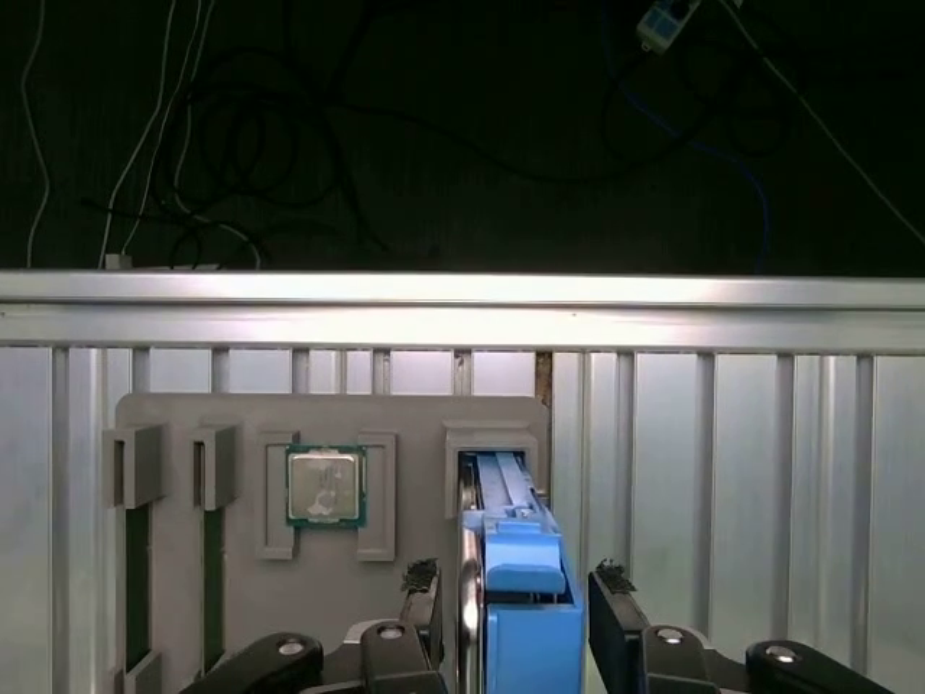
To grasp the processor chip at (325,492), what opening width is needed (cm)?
I'd put it at 3.5 centimetres.

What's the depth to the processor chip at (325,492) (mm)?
Around 261 millimetres.

